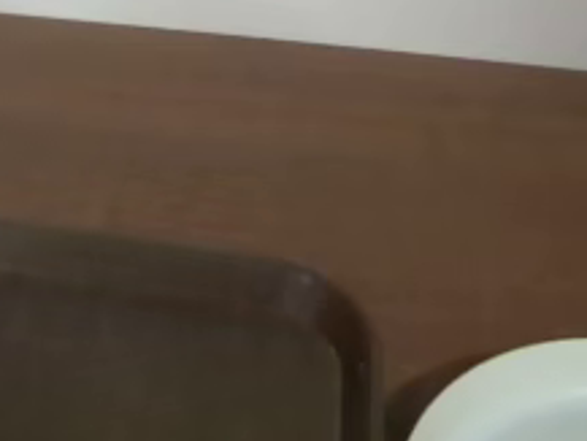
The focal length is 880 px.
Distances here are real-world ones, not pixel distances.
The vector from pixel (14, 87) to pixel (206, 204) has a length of 16.5 cm.
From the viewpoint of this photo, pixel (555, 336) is 38.8 cm away.
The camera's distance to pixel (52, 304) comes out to 36.1 cm.
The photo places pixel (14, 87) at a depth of 51.9 cm.
